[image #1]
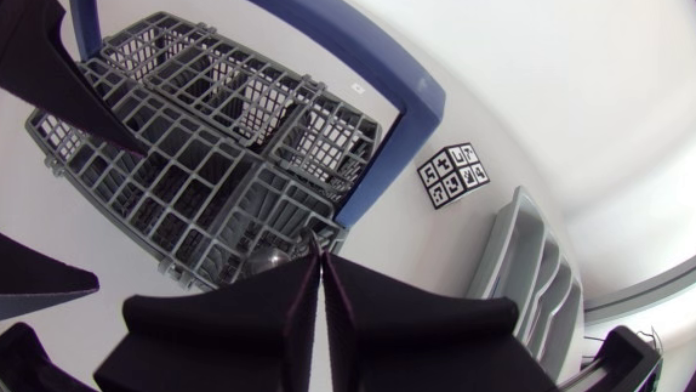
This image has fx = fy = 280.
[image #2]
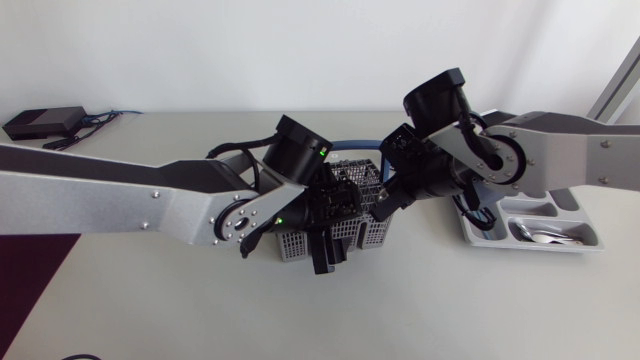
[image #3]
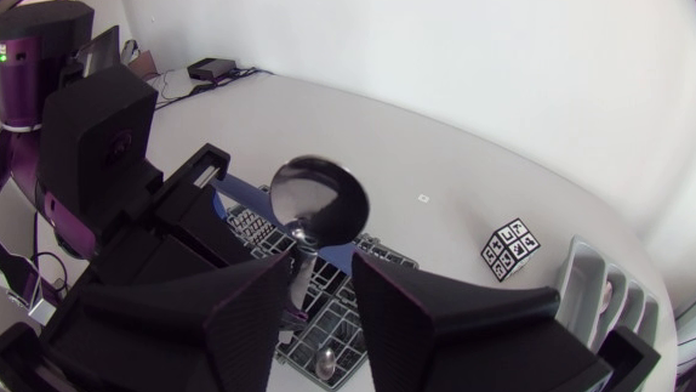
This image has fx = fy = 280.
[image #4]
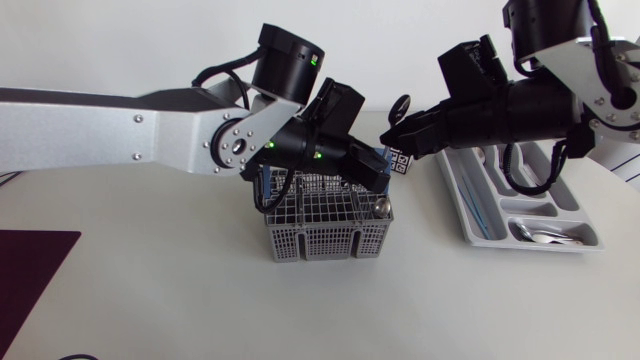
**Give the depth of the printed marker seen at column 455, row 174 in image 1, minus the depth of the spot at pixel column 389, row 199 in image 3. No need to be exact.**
-18 cm

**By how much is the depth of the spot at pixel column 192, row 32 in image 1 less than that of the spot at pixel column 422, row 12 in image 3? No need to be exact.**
36 cm

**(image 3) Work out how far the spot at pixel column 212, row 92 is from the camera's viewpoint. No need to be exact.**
85 cm

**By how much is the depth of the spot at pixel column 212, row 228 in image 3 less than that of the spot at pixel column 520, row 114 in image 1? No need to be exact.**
41 cm

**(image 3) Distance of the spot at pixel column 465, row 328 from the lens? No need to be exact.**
4 cm

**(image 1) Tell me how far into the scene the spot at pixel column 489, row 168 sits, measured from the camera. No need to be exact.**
45 cm

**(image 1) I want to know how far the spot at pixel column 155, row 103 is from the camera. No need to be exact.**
13 cm

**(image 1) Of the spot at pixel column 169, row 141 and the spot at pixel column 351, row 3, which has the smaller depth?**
the spot at pixel column 169, row 141

